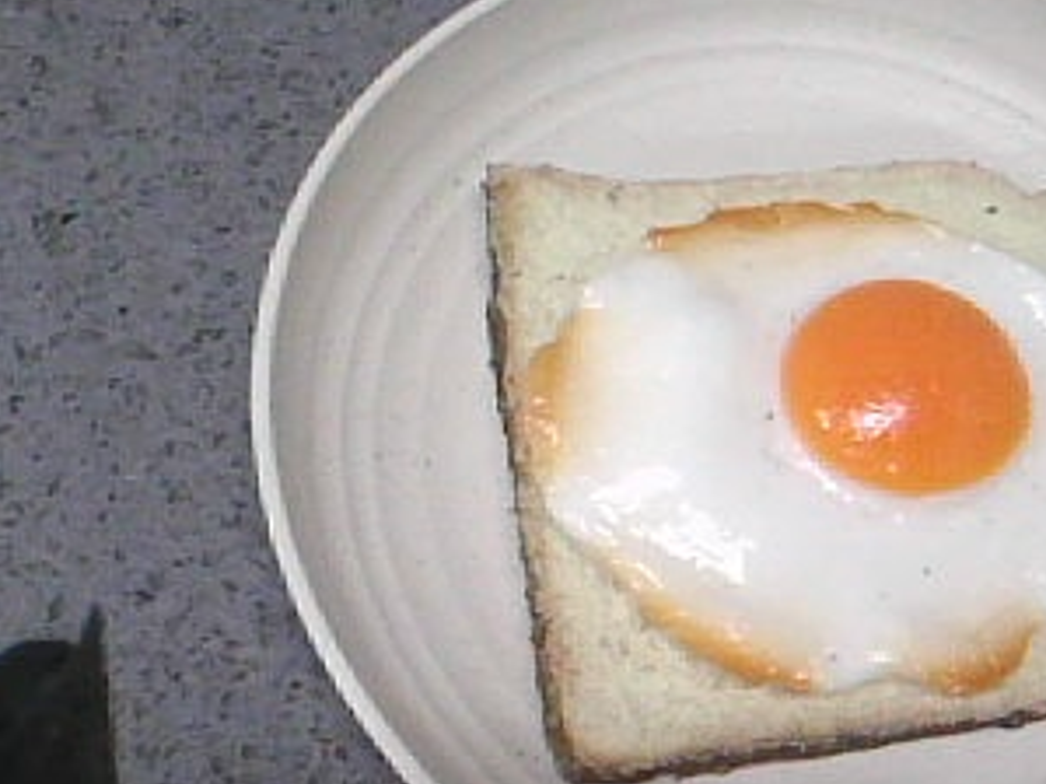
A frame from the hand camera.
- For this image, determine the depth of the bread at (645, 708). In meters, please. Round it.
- ~0.26 meters
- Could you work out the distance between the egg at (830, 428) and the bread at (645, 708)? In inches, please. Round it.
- ~2 inches
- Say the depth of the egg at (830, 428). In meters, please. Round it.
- ~0.28 meters
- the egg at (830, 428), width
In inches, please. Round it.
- ~4 inches
